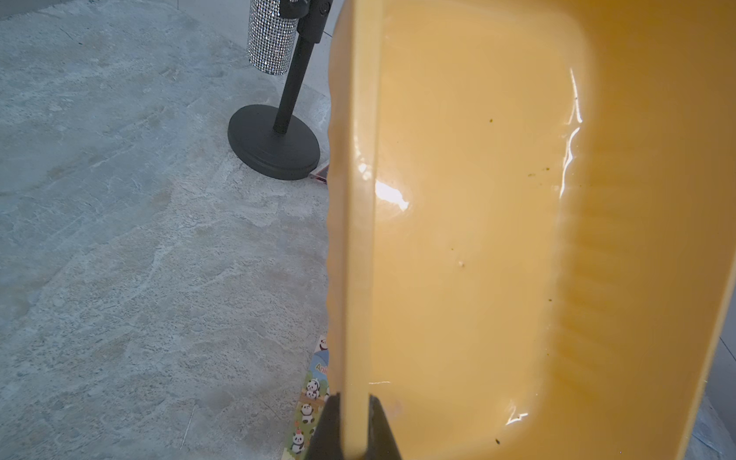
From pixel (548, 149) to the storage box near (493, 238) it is 2 in.
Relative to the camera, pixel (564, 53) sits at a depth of 6 in.
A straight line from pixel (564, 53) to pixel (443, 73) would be 3 in long.
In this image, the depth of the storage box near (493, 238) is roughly 6 in.
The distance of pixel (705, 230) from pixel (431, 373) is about 6 in.
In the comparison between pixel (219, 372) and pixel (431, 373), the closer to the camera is pixel (431, 373).
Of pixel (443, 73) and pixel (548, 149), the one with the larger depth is pixel (548, 149).
